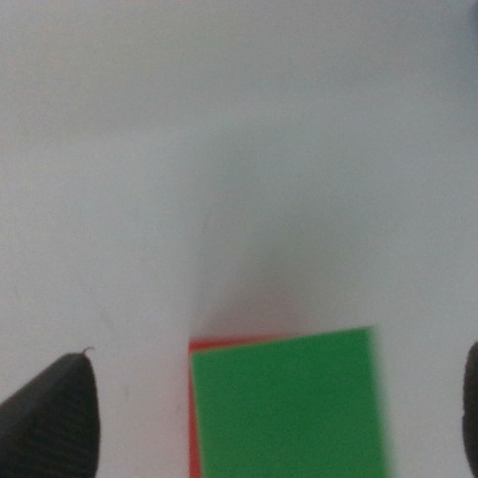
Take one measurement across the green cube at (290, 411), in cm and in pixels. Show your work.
Actual size ~ 5.2 cm
Opposite edges: (198, 423), (378, 401)
Apparent size = sqrt((378 - 198)**2 + (423 - 401)**2) = 181 px
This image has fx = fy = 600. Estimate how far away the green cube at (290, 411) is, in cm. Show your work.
Distance = focal length * actual size / apparent size = 600 * 5.2 / 181 = 17.2 cm
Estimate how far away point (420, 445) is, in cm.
25.8
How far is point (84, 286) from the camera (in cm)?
25.5
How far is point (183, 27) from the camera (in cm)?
28.0
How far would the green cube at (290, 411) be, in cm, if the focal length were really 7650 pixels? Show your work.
Distance = focal length * actual size / apparent size = 7650 * 5.2 / 181 = 219.8 cm
